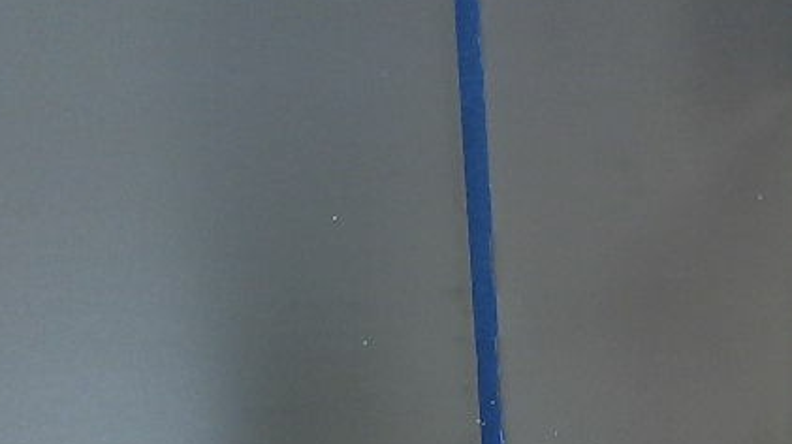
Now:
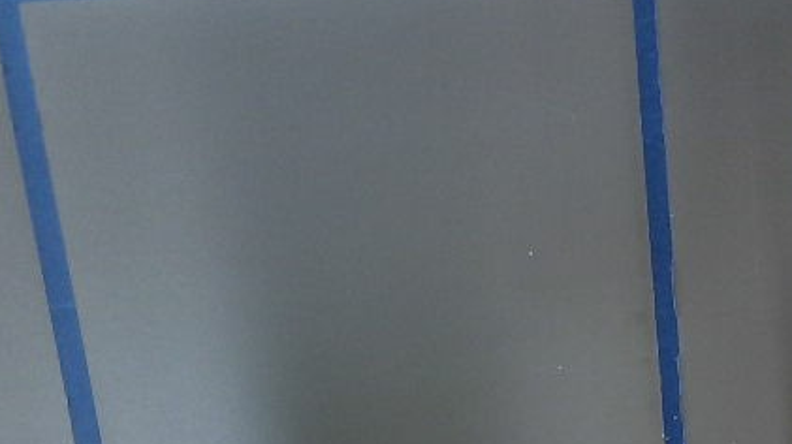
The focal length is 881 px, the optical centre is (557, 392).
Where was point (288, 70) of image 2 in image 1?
[65, 4]
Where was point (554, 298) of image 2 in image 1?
[359, 267]
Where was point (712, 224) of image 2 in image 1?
[535, 197]
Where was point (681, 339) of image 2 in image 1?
[500, 318]
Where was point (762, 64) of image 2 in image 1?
[593, 30]
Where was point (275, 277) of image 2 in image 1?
[46, 228]
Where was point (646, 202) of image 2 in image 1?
[463, 169]
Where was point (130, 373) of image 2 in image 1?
out of view
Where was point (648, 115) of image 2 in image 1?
[466, 76]
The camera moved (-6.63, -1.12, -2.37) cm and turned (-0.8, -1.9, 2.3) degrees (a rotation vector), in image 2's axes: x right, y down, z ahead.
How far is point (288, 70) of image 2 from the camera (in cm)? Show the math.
Match in image 1: (65, 4)
Lens distortion: small
Without the rotation = (65, 4) rotated by (0.8, 1.9, -2.3) degrees = (85, 16)
Parallax in x = 85 - 288 = -203 px
Pixels from centre = 85 - 557 = -472 px
Depth = (focal length * move right - pixels from centre * move ahead) / parallax = (881 * (-6.63) - (-472) * (-2.37)) / (-203) = (-5841.03 - 1118.64) / (-203) = -6959.67 / (-203) = 34.3 cm
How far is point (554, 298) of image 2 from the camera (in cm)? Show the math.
Match in image 1: (359, 267)
Lens distortion: small
Without the rotation = (359, 267) rotated by (0.8, 1.9, -2.3) degrees = (384, 263)
Parallax in x = 384 - 554 = -170 px
Pixels from centre = 384 - 557 = -173 px
Depth = (focal length * move right - pixels from centre * move ahead) / parallax = (881 * (-6.63) - (-173) * (-2.37)) / (-170) = (-5841.03 - 410.01) / (-170) = -6251.04 / (-170) = 36.8 cm
